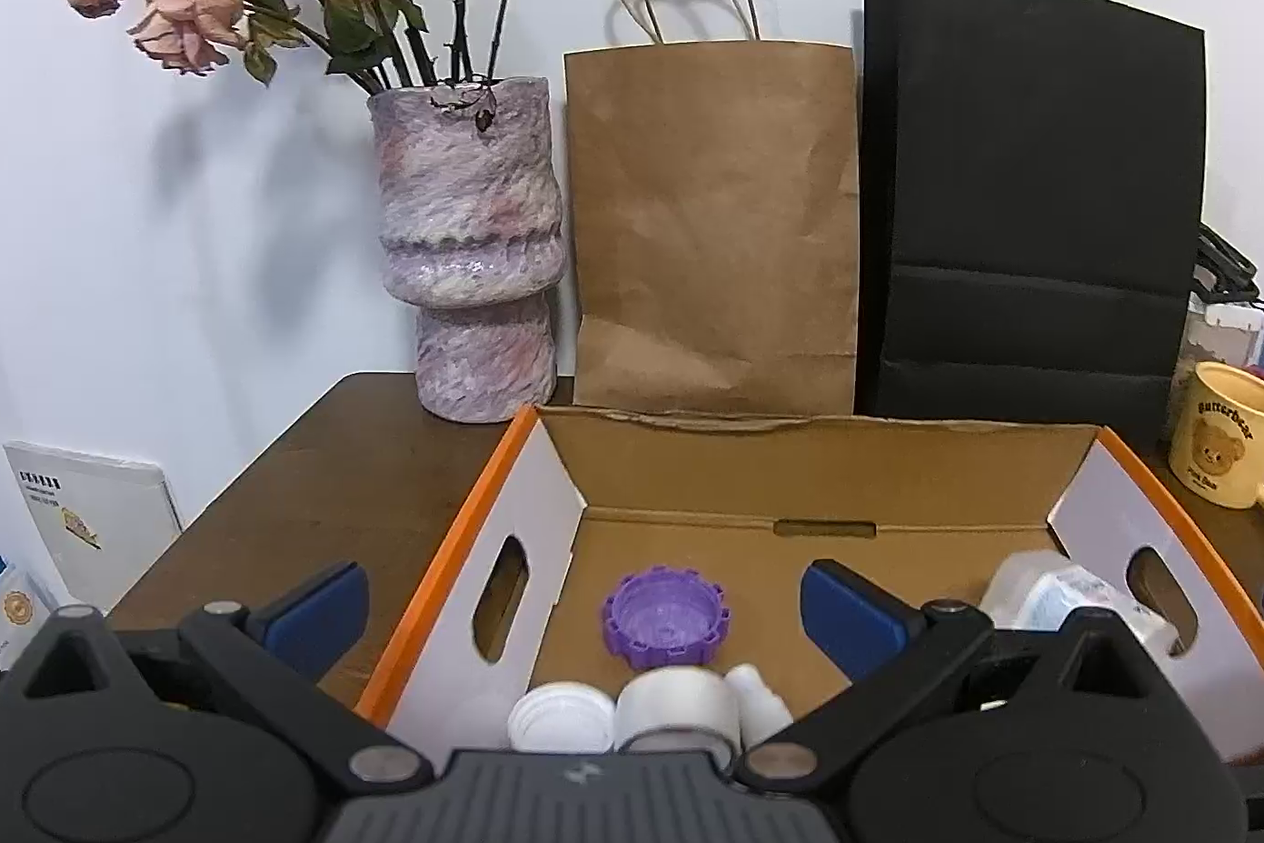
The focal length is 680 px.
Were the purple ridged cap @ (662, 615) and the mottled vase @ (471, 236) swapped, would the camera then see the purple ridged cap @ (662, 615) to the right or left of the mottled vase @ (471, 236)?
A) left
B) right
A
First claim: the mottled vase @ (471, 236) is nearer the camera than the purple ridged cap @ (662, 615). Second claim: the purple ridged cap @ (662, 615) is nearer the camera than the mottled vase @ (471, 236). Which is true, the first claim or the second claim?
A) the second claim
B) the first claim
A
